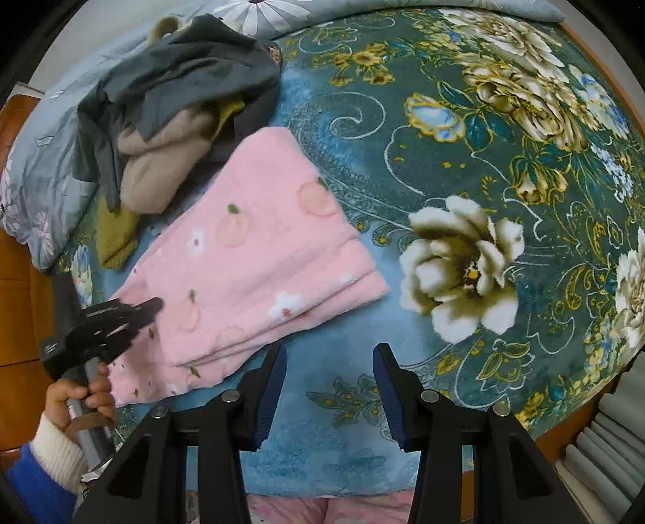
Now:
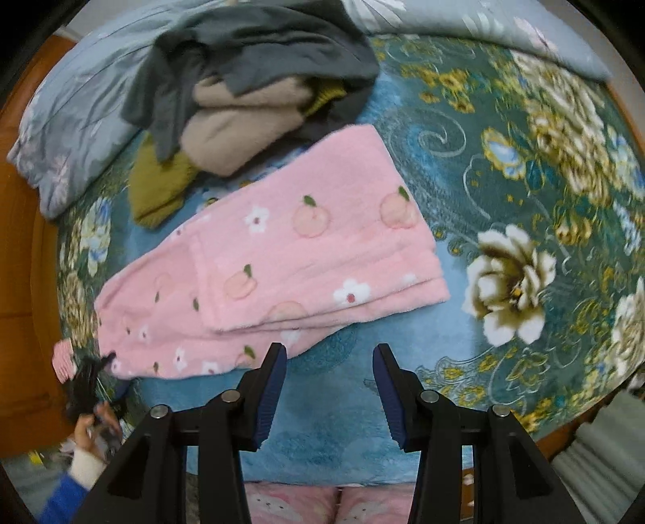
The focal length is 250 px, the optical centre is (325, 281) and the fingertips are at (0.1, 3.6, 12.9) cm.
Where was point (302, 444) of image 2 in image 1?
[266, 456]
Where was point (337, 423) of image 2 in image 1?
[292, 436]
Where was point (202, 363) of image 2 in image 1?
[166, 385]
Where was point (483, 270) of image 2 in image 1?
[421, 256]
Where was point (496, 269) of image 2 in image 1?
[438, 253]
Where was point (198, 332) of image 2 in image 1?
[160, 360]
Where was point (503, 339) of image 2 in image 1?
[463, 334]
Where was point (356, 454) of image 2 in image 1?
[317, 466]
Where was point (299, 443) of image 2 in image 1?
[264, 456]
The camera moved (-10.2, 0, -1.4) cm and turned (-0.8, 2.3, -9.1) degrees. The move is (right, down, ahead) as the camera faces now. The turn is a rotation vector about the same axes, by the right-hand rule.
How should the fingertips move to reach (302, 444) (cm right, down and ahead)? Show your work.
Match in image 1: (266, 456)
Lens distortion: too large to triangulate
Depth ≈ 30.1 cm
Right of the camera ≈ -3.4 cm
Down from the camera ≈ 23.3 cm
From the fingertips = (right, down, depth) - fingertips = (-3.4, 23.3, 30.1) - (0.1, 3.6, 12.9) = (-3.5, 19.7, 17.2) cm
Between the fingers? no
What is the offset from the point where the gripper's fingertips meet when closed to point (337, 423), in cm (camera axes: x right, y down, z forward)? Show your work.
Match in image 1: (292, 436)
Lens distortion: too large to triangulate
Depth ≈ 29.5 cm
Right of the camera ≈ 1.6 cm
Down from the camera ≈ 18.9 cm
From the fingertips = (right, down, depth) - fingertips = (1.6, 18.9, 29.5) - (0.1, 3.6, 12.9) = (1.5, 15.3, 16.6) cm
Between the fingers? no
